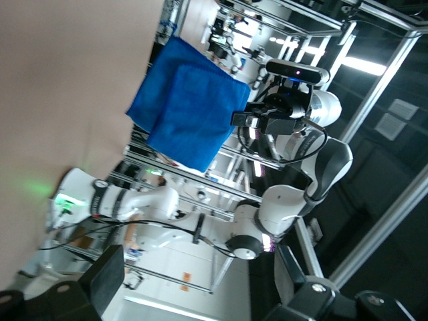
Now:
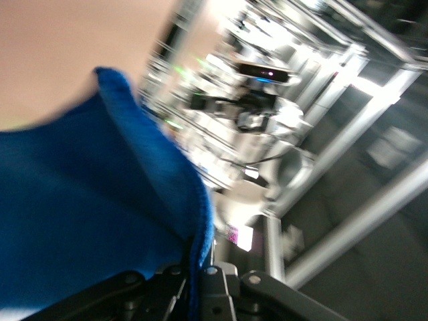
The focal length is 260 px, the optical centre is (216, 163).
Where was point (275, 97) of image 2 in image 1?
[311, 94]
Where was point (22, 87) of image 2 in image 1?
[26, 138]
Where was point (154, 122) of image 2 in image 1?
moved
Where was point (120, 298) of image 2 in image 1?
on the gripper
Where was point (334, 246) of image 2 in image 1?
[380, 237]
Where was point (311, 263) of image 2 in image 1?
[358, 259]
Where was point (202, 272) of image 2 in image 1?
on the gripper
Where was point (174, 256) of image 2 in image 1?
moved
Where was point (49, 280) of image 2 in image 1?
moved
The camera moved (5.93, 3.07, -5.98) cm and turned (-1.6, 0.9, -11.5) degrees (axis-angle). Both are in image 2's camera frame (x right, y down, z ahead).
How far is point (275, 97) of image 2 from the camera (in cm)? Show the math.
In image 1: (311, 94)
Lens distortion: small
Corrected for the turn = (311, 94) rotated by (1.6, -0.9, 11.5) degrees = (320, 107)
Disparity in x = 320 - 275 = 45 px
Pixels from centre = 320 - 216 = 104 px
Depth = (focal length × move right - pixels from centre × move ahead) / disparity = (260 × 5.93 - 104 × (-5.98)) / 45 = (1541.8 - (-621.92)) / 45 = 2163.72 / 45 = 48.1 cm
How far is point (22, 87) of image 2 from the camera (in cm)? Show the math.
In image 1: (26, 138)
Lens distortion: small
Corrected for the turn = (26, 138) rotated by (1.6, -0.9, 11.5) degrees = (28, 92)
Disparity in x = 28 - 22 = 6 px, too small to triangulate
Depth ≈ 65.2 cm
